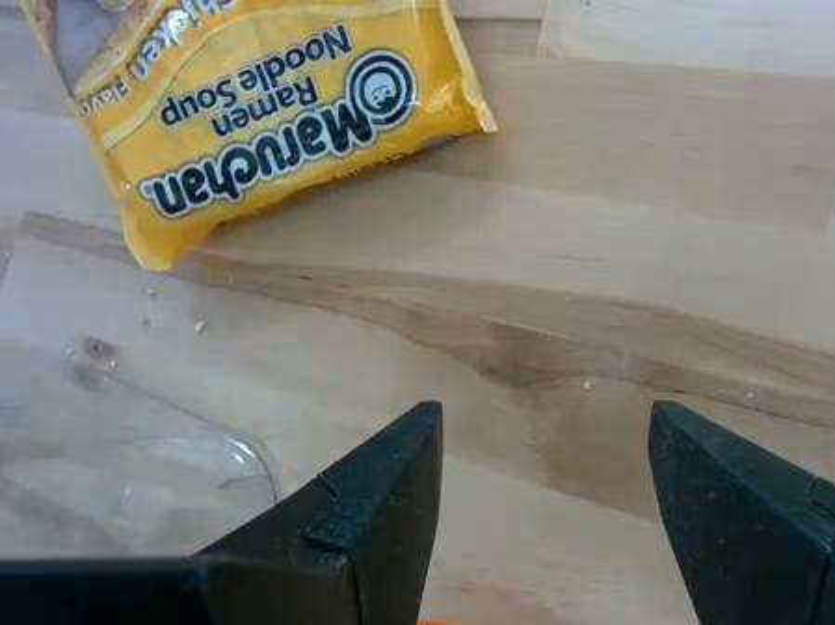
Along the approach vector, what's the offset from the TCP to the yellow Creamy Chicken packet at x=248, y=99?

11.1 cm.

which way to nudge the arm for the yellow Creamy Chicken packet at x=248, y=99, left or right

I'm going with left.

